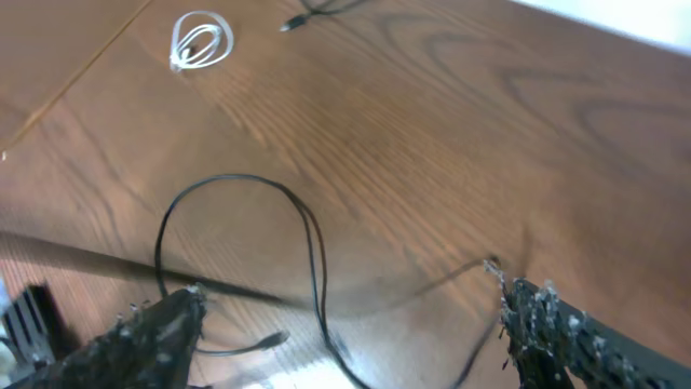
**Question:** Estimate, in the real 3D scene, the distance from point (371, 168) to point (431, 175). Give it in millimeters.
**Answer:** 72 millimeters.

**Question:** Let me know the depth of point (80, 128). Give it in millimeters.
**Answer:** 657 millimeters.

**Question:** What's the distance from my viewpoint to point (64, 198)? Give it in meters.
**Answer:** 0.600 meters.

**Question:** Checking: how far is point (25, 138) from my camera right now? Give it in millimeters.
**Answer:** 707 millimeters.

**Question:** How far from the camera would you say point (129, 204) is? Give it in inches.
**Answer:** 21.4 inches.

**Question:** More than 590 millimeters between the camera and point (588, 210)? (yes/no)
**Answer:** No.

